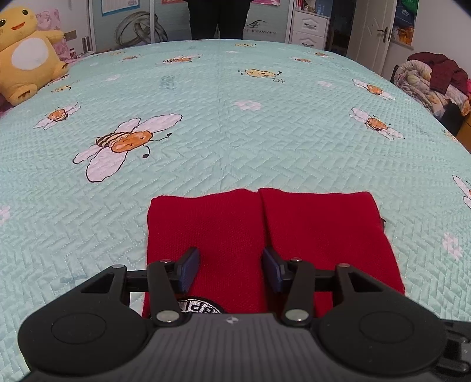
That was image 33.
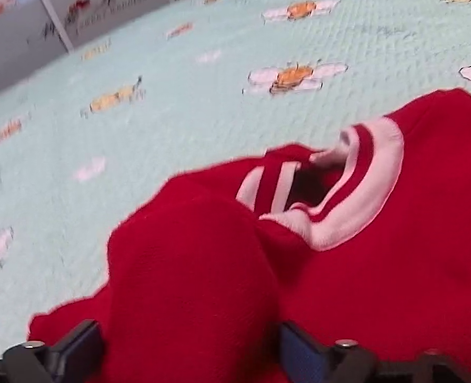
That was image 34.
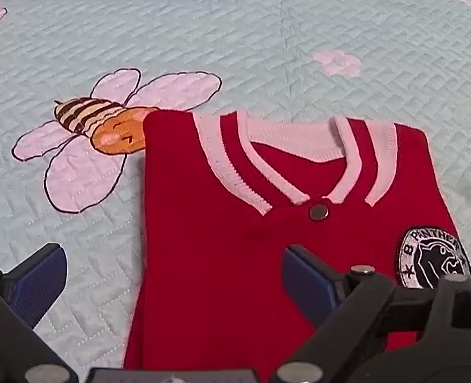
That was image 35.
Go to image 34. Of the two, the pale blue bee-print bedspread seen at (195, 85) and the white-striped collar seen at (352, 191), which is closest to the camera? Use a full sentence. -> Between the white-striped collar seen at (352, 191) and the pale blue bee-print bedspread seen at (195, 85), the nearer to the camera turns out to be the white-striped collar.
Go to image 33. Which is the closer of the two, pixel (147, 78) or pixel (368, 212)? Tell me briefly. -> Depth-wise, of pixel (147, 78) and pixel (368, 212), the nearer is pixel (368, 212).
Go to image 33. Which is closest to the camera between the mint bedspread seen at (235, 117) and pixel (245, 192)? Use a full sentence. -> Weighing the mint bedspread seen at (235, 117) against pixel (245, 192) for camera distance, the nearer is pixel (245, 192).
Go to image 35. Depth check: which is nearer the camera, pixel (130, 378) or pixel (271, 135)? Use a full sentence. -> In the depth comparison of pixel (130, 378) and pixel (271, 135), the closer one is pixel (130, 378).
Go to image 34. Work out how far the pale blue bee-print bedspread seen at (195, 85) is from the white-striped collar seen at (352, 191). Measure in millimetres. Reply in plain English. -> Straight-line distance, the pale blue bee-print bedspread seen at (195, 85) to the white-striped collar seen at (352, 191): 406 millimeters.
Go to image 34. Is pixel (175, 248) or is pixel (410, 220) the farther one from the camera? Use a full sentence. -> In terms of distance to the camera, between pixel (175, 248) and pixel (410, 220) the larger belongs to pixel (410, 220).
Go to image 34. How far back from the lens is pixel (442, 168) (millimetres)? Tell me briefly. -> The distance from the camera to pixel (442, 168) is 241 millimeters.
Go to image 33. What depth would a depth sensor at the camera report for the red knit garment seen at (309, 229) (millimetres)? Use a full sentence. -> The camera is separated from the red knit garment seen at (309, 229) by 167 millimeters.
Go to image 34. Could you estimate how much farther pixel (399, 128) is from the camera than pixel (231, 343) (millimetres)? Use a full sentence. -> The front-to-back separation from pixel (231, 343) back to pixel (399, 128) is 180 millimeters.
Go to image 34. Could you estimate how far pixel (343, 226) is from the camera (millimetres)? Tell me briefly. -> Measured from the camera, pixel (343, 226) is 241 millimeters away.
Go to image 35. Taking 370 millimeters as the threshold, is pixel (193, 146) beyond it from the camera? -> nope
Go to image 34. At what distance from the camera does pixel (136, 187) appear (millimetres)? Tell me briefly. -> Measured from the camera, pixel (136, 187) is 414 millimeters away.
